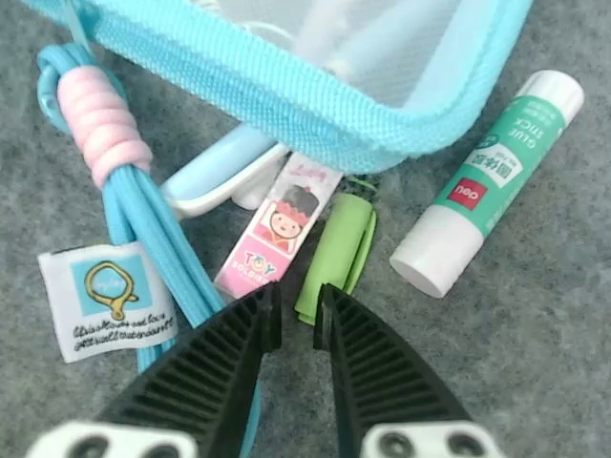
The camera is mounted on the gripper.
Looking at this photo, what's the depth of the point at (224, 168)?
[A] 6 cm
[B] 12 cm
[B] 12 cm

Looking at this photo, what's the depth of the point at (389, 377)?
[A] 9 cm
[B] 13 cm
[A] 9 cm

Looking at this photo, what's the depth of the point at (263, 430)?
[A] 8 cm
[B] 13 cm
[B] 13 cm

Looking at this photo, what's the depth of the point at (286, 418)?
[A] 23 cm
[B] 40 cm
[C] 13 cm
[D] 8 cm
[C] 13 cm

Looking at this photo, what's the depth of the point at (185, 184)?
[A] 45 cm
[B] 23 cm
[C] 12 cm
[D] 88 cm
[C] 12 cm

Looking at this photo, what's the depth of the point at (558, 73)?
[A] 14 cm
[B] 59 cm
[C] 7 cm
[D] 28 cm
[A] 14 cm

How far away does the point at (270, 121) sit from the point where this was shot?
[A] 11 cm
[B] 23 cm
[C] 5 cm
[A] 11 cm

